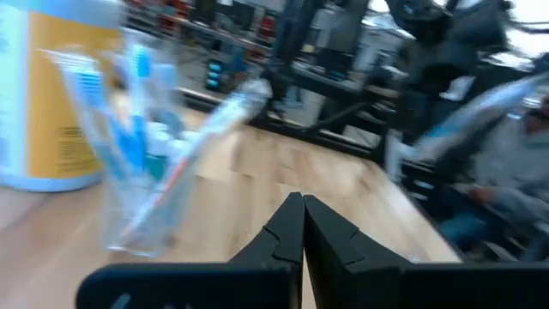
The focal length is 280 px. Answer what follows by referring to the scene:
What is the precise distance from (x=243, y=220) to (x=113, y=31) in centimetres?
24.3

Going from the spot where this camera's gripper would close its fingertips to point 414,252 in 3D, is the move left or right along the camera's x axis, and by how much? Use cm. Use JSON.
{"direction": "right", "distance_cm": 18.4}

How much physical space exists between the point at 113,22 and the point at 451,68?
399 mm

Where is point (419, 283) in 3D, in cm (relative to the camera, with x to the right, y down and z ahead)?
(1.8, 1.6, 3.5)

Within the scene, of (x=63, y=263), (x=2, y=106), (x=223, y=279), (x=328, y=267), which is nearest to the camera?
(x=223, y=279)

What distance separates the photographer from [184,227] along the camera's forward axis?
0.28m

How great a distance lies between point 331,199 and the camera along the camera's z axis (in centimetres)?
42.7

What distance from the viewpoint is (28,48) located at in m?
0.25

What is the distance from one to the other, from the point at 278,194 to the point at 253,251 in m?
0.33

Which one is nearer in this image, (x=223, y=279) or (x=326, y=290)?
(x=223, y=279)

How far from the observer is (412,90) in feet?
1.26

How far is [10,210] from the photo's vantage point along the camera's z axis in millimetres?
231

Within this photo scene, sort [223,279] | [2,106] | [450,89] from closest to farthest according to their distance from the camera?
[223,279] → [2,106] → [450,89]

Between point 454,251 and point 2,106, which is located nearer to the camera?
point 2,106

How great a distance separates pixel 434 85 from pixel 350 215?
0.21 metres

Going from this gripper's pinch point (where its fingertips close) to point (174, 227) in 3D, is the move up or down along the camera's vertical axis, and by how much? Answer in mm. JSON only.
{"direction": "down", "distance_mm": 51}

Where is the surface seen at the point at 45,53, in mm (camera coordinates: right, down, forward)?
(-211, -94, 250)

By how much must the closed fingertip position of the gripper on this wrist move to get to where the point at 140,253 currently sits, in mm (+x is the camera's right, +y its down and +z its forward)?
(-130, 65, 131)

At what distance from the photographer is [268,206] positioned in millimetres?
361

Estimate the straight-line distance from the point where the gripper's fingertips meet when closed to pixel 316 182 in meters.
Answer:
0.35

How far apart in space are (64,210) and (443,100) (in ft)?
1.47

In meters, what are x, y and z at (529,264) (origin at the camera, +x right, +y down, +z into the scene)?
(0.033, 0.014, 0.036)

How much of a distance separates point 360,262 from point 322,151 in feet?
1.75

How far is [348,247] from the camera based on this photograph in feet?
0.21

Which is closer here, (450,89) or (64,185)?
(64,185)

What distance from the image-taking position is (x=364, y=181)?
1.730 ft

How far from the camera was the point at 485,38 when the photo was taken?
33.3 centimetres
